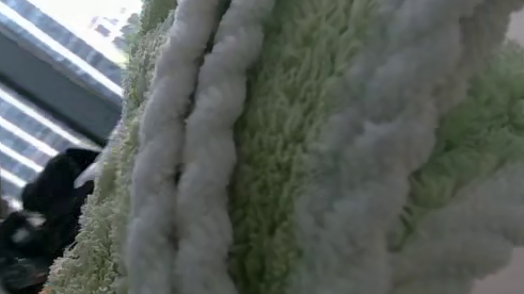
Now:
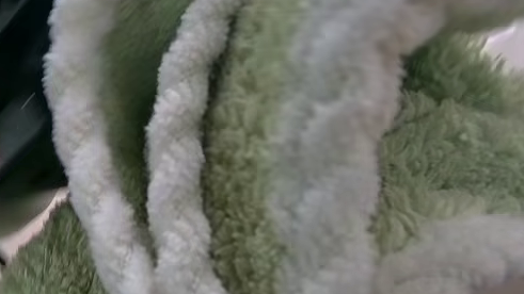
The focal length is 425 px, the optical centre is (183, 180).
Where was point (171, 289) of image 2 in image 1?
moved
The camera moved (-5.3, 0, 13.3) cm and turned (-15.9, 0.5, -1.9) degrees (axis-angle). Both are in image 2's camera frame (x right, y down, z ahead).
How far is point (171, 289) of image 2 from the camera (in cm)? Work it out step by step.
In image 1: it moved, so can't triangulate
Depth: about 5.4 cm
